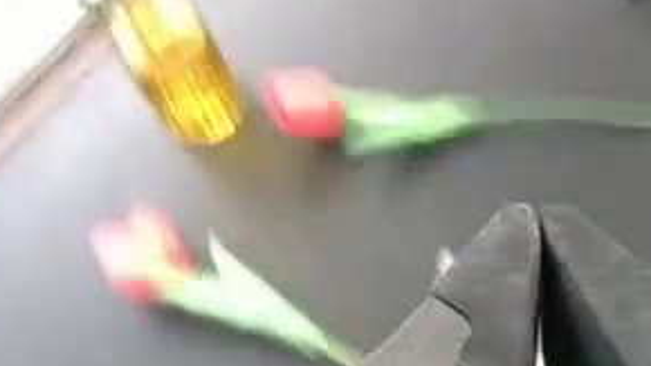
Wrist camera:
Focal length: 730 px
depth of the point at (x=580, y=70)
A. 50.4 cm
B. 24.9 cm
A.
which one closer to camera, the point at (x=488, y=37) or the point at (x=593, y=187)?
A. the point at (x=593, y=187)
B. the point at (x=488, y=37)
A.
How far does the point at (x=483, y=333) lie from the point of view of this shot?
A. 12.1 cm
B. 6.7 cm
B.
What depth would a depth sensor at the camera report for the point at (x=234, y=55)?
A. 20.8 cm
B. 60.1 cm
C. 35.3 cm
B.
